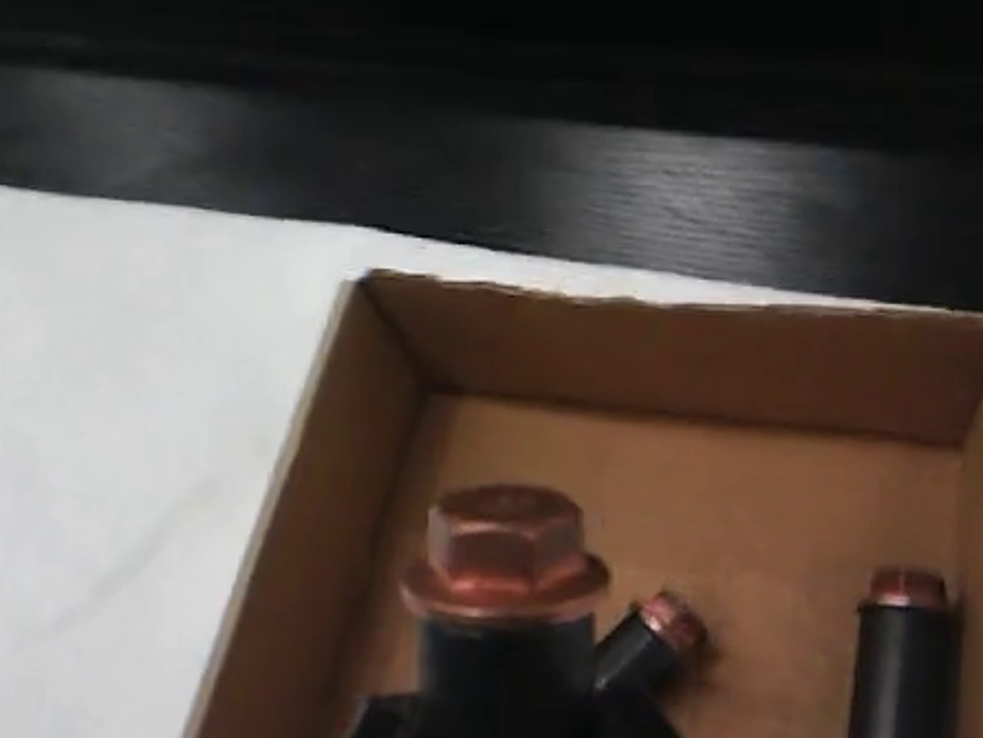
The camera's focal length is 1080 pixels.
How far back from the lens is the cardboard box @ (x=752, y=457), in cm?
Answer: 26.3 cm
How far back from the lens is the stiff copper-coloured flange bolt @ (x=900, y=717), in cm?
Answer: 22.3 cm
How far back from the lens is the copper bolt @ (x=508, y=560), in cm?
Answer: 10.1 cm
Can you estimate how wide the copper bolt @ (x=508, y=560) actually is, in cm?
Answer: 1.6 cm
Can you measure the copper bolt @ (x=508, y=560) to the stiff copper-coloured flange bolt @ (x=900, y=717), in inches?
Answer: 6.0 in
